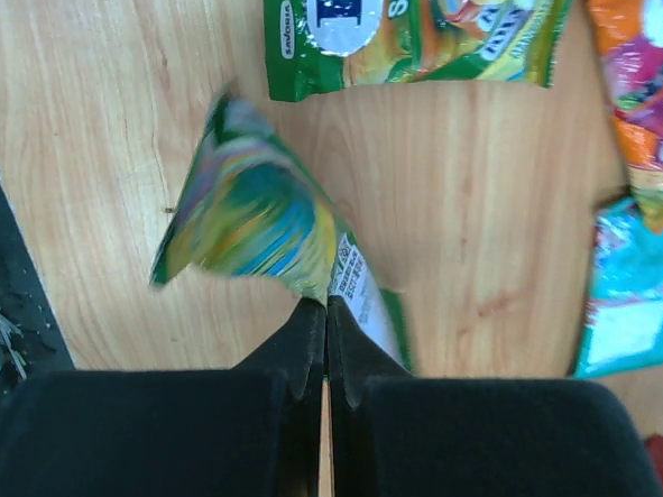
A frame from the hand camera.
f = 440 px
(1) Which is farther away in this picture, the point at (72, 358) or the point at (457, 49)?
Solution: point at (72, 358)
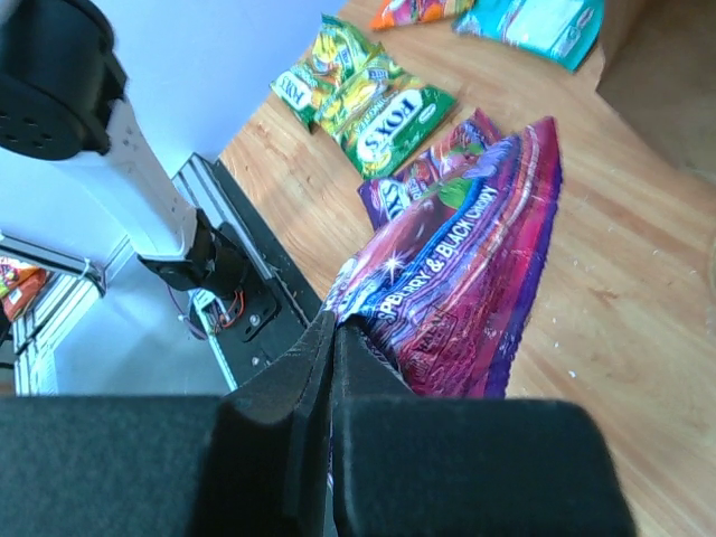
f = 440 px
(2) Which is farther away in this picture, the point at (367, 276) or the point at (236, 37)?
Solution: point at (236, 37)
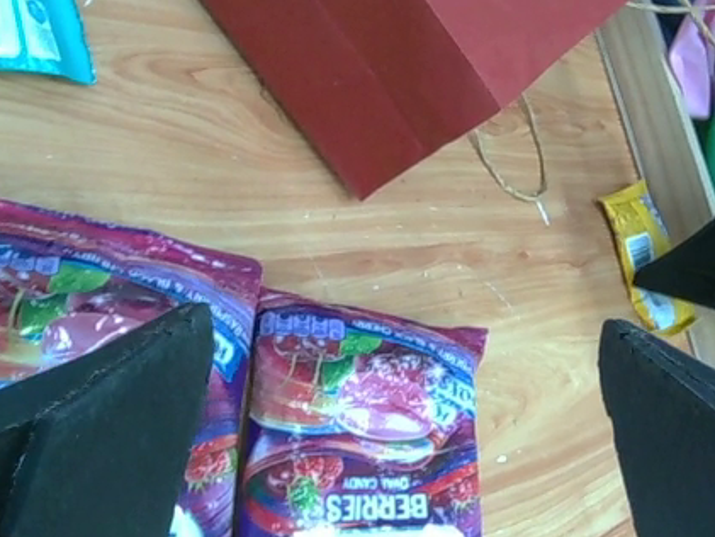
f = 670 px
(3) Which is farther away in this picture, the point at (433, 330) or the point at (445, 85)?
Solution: point at (433, 330)
